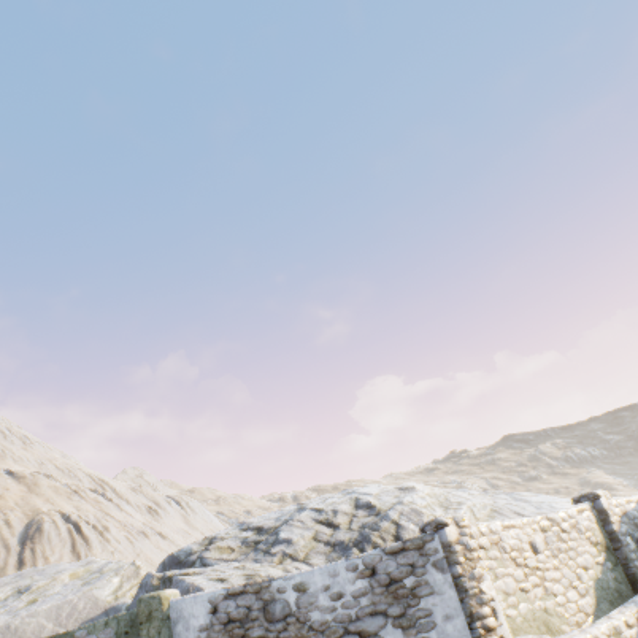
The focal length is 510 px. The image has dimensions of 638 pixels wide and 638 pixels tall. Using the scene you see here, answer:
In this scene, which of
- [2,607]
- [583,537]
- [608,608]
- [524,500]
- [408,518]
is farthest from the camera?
[524,500]

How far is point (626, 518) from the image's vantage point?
1345 cm

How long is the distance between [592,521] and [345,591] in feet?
22.8

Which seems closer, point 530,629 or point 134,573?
point 530,629

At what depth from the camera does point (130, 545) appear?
43.8m

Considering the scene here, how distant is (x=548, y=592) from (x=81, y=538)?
137ft

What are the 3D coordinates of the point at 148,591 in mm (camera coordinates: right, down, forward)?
(-4786, 7643, 13166)

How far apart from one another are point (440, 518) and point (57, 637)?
8423 mm

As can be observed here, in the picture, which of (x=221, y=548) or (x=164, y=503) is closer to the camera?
(x=221, y=548)

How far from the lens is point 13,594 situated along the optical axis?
1452cm

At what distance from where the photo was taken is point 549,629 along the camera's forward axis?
30.4 feet

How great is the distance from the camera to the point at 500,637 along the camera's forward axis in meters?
8.12

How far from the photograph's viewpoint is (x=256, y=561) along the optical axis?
52.8 ft

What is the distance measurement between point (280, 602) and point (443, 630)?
9.64 feet

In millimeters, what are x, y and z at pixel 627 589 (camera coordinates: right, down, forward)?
(7009, 6280, 11654)

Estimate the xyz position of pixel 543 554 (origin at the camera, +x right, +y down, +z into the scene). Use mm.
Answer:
(4560, 4910, 10384)

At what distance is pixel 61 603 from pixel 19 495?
41378mm

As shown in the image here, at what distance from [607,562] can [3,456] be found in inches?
2779

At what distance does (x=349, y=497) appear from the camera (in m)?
21.8

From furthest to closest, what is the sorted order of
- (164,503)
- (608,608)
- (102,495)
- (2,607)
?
(164,503)
(102,495)
(2,607)
(608,608)

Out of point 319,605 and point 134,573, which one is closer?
point 319,605

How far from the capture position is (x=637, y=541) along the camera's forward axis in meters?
13.1

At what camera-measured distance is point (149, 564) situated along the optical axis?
41915mm
